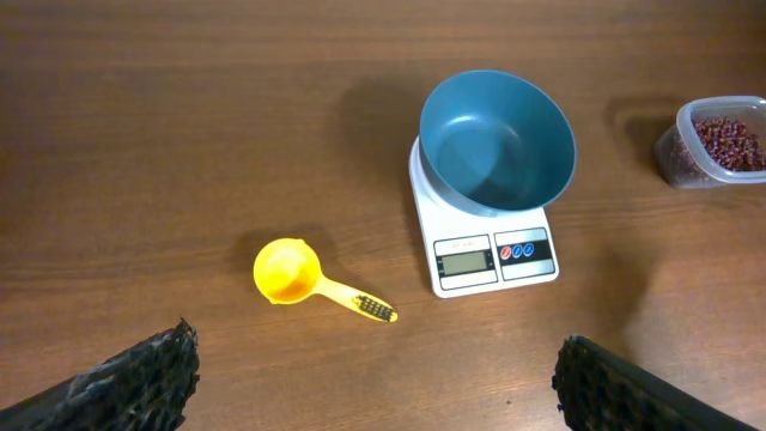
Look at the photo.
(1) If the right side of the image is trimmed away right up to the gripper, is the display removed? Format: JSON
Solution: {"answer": "yes"}
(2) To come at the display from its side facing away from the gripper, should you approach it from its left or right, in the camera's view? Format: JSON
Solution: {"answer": "right"}
